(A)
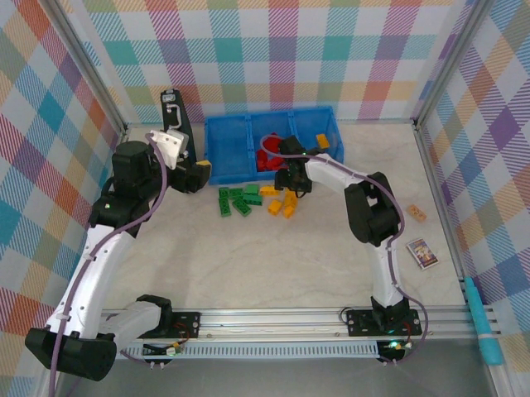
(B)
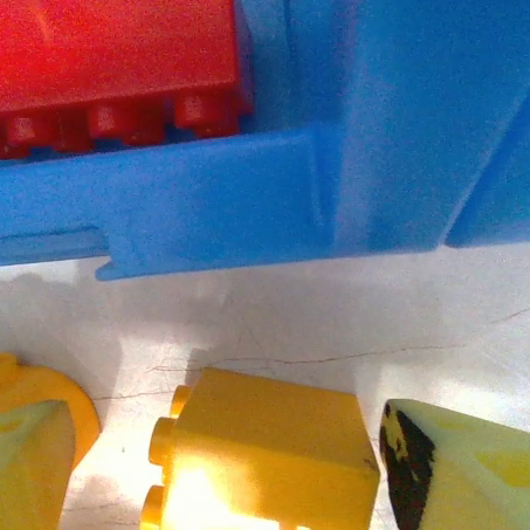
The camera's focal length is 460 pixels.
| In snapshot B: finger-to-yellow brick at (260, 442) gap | 0.4in |
